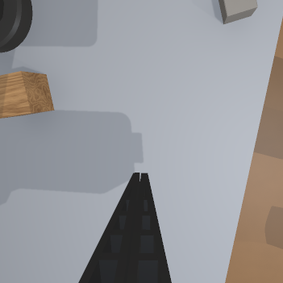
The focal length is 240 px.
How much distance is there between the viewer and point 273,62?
0.738 ft

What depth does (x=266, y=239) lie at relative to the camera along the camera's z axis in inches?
10.26

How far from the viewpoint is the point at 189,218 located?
0.900 feet

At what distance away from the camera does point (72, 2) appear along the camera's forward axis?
0.837 ft

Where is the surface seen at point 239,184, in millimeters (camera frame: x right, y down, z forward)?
(107, 47, 255)

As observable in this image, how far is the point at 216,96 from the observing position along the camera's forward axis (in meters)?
0.242

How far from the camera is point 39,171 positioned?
0.304 meters

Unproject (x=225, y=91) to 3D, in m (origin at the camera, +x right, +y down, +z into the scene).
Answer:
(0.086, -0.051, 0.239)

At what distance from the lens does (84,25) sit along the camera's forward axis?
0.843 ft

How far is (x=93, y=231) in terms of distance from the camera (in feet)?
0.999

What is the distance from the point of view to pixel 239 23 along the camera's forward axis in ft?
0.736
